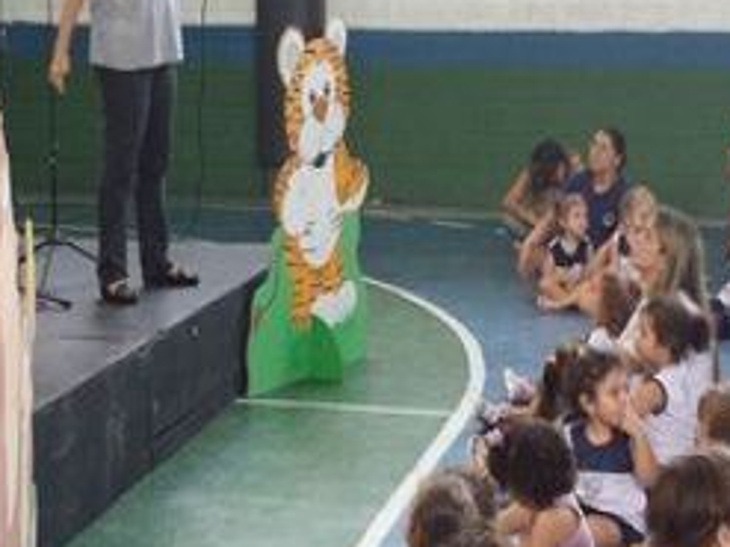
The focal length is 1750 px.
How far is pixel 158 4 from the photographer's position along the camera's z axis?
5.45 meters

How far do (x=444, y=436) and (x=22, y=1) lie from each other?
5.87 meters

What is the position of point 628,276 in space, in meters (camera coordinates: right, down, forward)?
(0.88, 0.01, 5.94)

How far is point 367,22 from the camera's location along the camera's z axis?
10018 mm

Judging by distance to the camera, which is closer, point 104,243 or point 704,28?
point 104,243

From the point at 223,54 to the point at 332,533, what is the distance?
590 cm

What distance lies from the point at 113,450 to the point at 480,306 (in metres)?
2.95

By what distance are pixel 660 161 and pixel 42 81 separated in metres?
3.73

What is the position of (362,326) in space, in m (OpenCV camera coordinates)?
(-0.01, 0.20, 6.58)

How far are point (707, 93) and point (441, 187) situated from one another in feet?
5.23

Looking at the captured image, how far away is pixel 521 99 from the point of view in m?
9.87

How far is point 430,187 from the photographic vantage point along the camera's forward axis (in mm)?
10128

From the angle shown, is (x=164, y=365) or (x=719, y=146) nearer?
(x=164, y=365)

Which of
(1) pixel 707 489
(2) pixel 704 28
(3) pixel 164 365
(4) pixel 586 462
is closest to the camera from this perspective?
(1) pixel 707 489

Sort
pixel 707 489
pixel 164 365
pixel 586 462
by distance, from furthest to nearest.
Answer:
pixel 164 365 > pixel 586 462 > pixel 707 489

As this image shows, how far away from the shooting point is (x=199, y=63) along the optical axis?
33.5 ft

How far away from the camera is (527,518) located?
3.60 m

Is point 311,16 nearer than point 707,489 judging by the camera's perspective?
No

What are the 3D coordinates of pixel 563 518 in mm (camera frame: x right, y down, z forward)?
(392, 486, 3540)

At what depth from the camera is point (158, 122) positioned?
5735mm

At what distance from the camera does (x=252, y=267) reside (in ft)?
21.0

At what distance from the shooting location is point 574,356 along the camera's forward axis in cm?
421

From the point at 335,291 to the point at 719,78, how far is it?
4.09 m
